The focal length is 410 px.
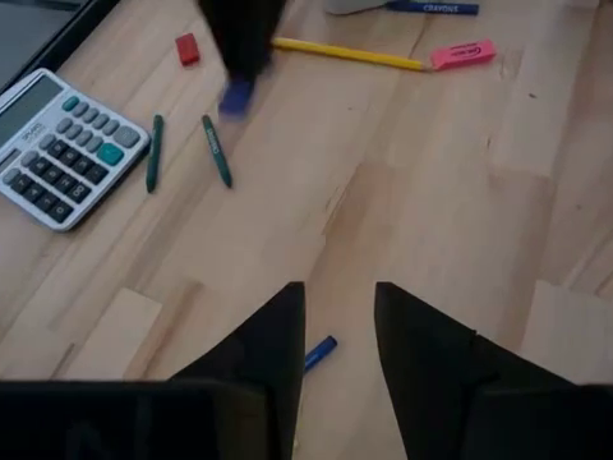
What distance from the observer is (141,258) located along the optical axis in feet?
1.076

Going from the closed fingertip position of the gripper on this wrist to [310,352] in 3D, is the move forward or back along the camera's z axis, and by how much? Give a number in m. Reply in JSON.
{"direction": "forward", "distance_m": 0.154}

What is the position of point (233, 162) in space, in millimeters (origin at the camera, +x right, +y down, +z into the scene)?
(-63, -58, 357)

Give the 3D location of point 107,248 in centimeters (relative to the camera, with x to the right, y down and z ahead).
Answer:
(-16.3, 1.5, 33.9)

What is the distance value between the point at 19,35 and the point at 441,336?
299.2 cm

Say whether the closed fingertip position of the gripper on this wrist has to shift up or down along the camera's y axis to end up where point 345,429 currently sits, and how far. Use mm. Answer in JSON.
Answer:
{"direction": "down", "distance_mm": 97}

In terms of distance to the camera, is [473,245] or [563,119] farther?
[563,119]

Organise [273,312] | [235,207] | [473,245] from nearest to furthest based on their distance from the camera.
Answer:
1. [273,312]
2. [473,245]
3. [235,207]

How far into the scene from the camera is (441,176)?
30.9cm

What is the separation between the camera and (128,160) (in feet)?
1.201

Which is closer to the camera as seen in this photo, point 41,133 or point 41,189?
point 41,189

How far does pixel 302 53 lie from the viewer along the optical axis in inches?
16.05

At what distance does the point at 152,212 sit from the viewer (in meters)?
0.348

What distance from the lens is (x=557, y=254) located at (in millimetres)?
264

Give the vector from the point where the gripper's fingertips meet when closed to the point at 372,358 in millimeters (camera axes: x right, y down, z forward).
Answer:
(30, 60, 147)

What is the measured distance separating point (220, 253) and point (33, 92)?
263 millimetres

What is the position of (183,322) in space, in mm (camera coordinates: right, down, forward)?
(-88, 66, 294)

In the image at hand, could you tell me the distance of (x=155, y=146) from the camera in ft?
1.238

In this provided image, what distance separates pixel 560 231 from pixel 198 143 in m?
0.296

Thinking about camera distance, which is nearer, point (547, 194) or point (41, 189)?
point (547, 194)

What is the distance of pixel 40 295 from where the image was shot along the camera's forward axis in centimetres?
33.0

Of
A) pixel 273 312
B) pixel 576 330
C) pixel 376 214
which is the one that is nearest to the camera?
pixel 273 312

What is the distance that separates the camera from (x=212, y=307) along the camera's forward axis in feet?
0.969

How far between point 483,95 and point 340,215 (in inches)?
6.22

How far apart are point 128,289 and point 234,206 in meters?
0.103

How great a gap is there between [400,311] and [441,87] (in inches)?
12.36

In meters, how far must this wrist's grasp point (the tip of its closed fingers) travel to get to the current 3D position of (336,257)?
0.186
